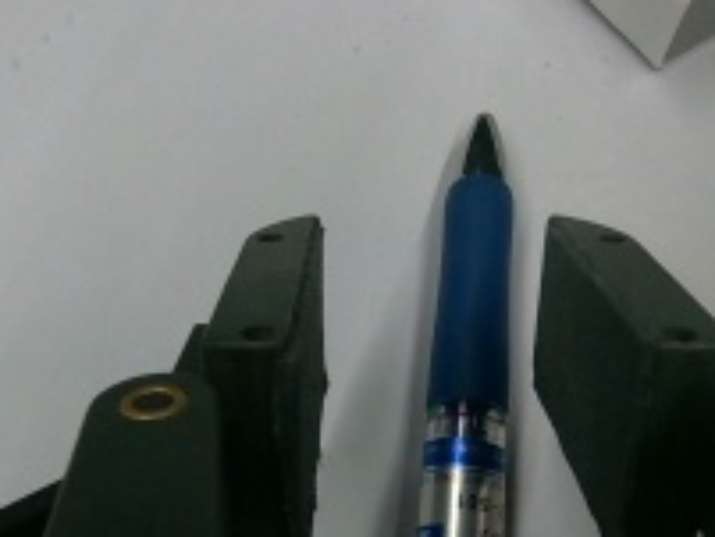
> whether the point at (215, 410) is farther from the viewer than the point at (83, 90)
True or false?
False
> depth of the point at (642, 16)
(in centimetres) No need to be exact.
14 cm
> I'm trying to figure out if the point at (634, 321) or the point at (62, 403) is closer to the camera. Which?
The point at (634, 321)
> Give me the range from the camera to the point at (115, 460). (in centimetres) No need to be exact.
6 cm
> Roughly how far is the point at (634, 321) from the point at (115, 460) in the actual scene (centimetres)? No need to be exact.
5 cm
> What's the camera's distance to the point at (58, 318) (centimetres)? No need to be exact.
13 cm
